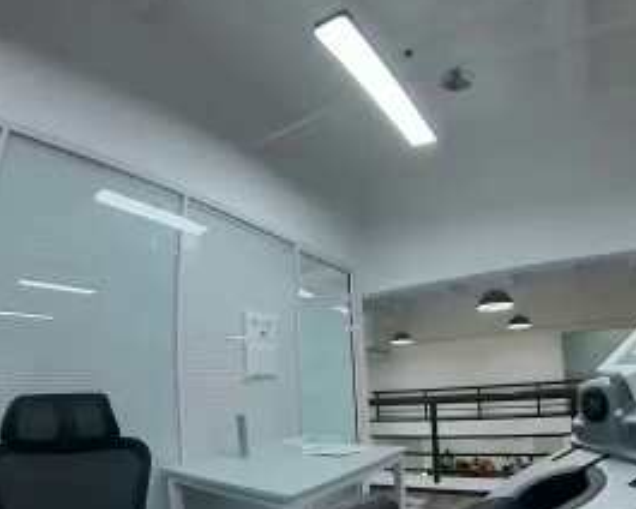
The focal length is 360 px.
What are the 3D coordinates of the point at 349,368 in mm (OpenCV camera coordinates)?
(297, 1126, 3483)

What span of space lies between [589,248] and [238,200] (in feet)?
9.644

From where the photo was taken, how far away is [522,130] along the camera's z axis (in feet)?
10.607

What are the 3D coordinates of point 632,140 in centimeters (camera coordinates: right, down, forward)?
(272.9, -123.7, 265.2)

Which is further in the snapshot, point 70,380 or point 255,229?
point 255,229

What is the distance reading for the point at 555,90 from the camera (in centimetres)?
275.1

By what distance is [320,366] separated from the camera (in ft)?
10.170

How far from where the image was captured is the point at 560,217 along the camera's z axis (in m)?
2.927

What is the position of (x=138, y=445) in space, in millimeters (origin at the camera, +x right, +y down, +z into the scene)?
(-582, 552, 982)

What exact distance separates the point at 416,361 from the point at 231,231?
10.855 ft

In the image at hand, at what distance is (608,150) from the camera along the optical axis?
2765 millimetres

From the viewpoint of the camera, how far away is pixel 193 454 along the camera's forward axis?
1.850 metres

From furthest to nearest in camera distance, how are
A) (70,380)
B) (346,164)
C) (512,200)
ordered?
(346,164) > (512,200) > (70,380)

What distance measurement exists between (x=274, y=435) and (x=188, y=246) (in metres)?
1.439

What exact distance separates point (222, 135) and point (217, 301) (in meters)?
1.238

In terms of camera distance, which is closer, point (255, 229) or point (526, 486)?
point (526, 486)

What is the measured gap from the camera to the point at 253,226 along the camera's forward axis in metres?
2.811

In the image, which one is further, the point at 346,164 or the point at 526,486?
the point at 346,164

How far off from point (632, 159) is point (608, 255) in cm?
92.7

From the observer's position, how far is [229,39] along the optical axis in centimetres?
250.3

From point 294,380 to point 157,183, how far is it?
1694mm

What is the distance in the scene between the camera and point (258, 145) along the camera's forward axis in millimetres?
2983

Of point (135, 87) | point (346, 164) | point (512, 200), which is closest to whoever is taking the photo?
point (135, 87)
